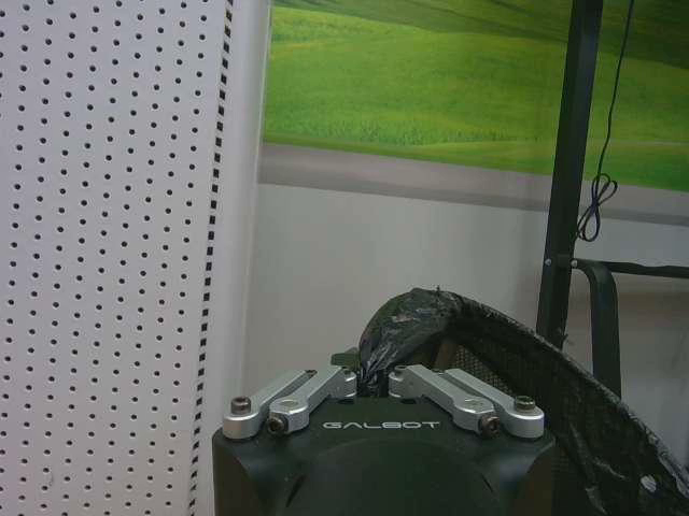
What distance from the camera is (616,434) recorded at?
284mm

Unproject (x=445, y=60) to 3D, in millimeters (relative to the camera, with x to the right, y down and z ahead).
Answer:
(222, -454, 937)

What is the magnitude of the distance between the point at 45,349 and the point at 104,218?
12.3 cm

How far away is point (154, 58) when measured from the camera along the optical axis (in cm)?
36.1

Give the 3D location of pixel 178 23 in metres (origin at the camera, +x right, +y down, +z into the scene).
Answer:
(-0.144, -0.209, 0.362)

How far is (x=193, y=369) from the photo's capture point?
1.251ft

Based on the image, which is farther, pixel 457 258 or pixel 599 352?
pixel 457 258

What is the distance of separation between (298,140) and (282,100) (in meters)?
0.089

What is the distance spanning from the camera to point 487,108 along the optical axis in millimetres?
959

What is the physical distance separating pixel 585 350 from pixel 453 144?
600mm

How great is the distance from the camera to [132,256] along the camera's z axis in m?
0.368

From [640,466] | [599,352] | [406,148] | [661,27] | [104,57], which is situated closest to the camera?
[640,466]

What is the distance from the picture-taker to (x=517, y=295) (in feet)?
3.283

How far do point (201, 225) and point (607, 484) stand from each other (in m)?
0.366

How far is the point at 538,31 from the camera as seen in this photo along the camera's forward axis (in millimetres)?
966

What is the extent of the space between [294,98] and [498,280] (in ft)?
2.019

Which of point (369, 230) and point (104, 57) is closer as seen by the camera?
point (104, 57)

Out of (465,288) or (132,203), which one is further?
(465,288)

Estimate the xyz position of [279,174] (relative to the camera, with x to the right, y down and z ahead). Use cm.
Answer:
(-14.0, -19.1, 89.9)

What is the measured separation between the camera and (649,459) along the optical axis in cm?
27.0

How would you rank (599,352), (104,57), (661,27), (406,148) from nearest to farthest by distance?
(104,57), (599,352), (406,148), (661,27)

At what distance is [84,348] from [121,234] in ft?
0.342

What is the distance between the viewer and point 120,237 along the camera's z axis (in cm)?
36.5
